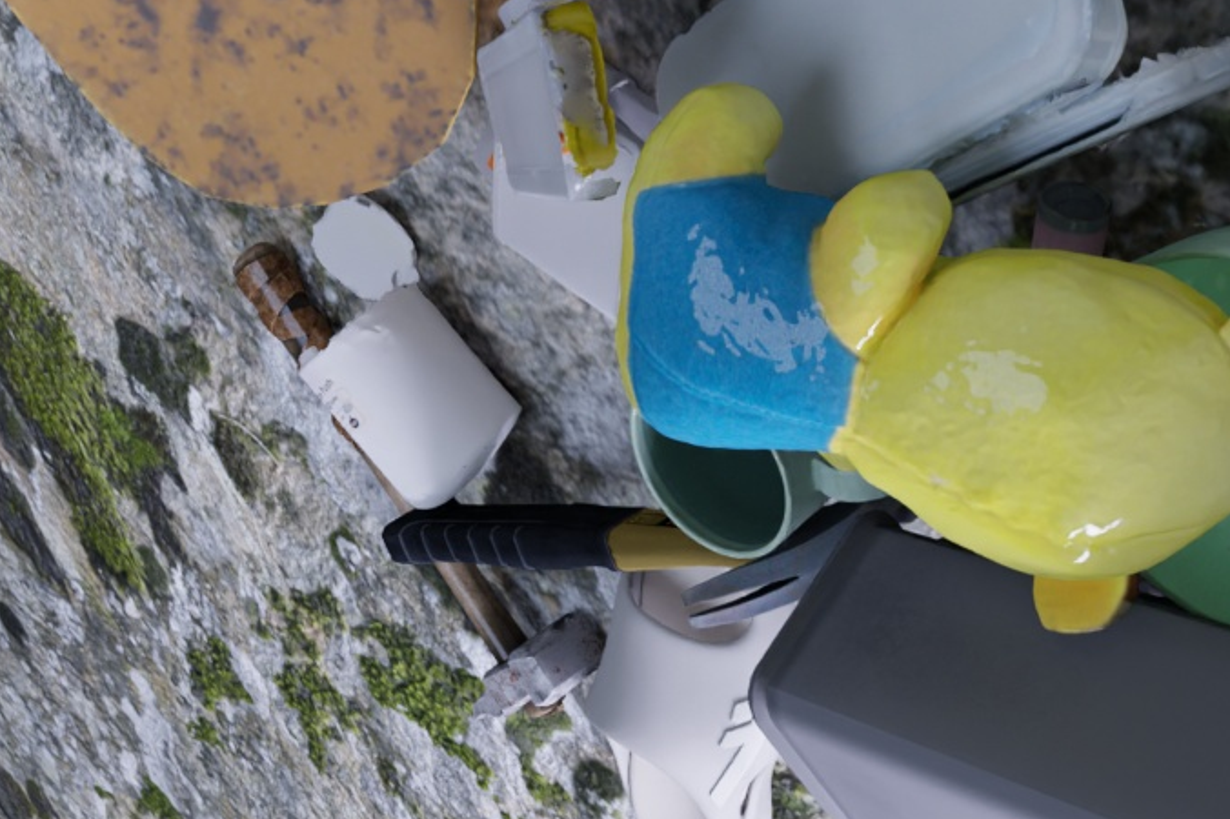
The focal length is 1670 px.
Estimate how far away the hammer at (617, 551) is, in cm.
78.6
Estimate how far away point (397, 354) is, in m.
0.83
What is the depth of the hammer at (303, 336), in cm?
96.9
